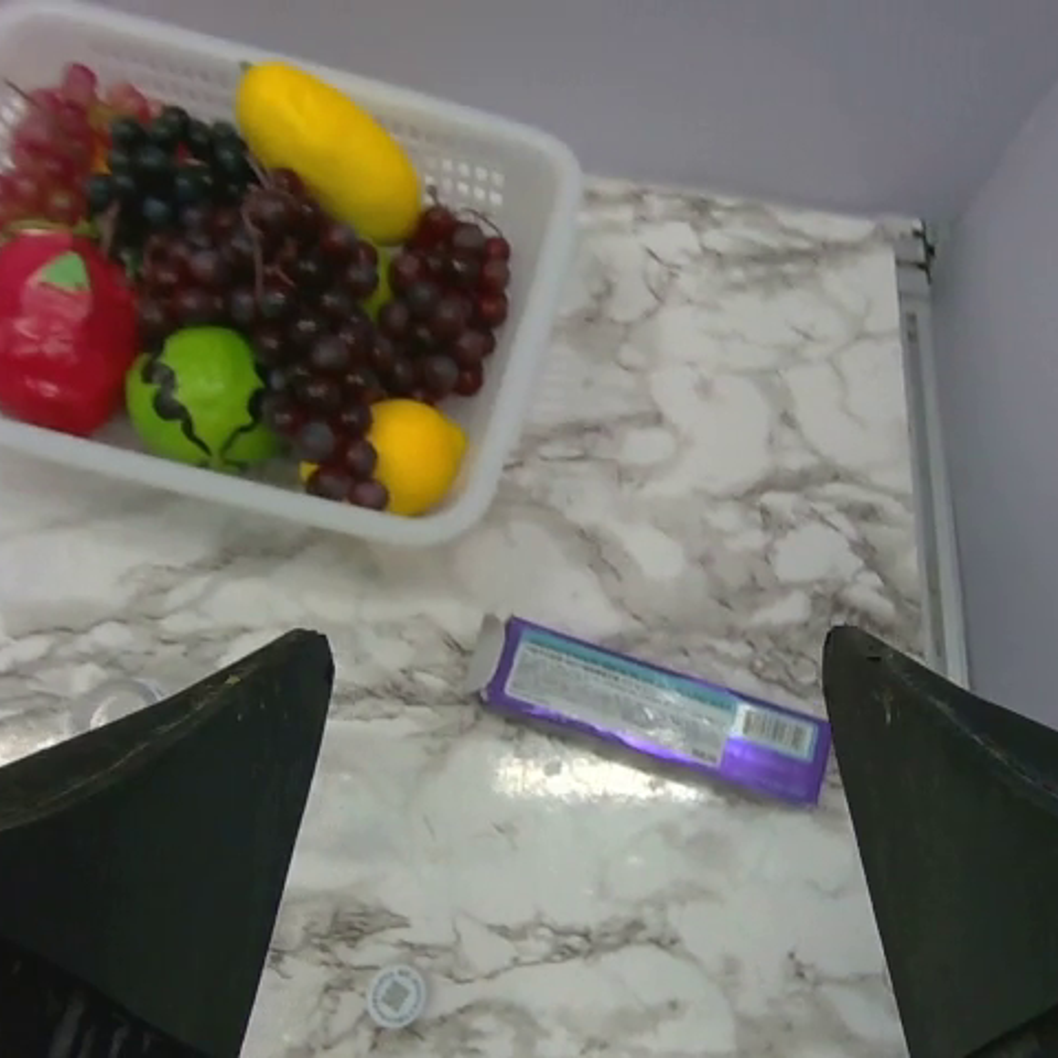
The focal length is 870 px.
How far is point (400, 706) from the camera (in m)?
0.48
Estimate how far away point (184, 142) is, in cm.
48.2
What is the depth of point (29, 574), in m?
0.48
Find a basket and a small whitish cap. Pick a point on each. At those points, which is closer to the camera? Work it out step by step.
Basket: pixel (486, 164), depth ≈ 51.4 cm
Small whitish cap: pixel (397, 986), depth ≈ 42.8 cm
Comparison: 42.8 < 51.4
Closer: small whitish cap
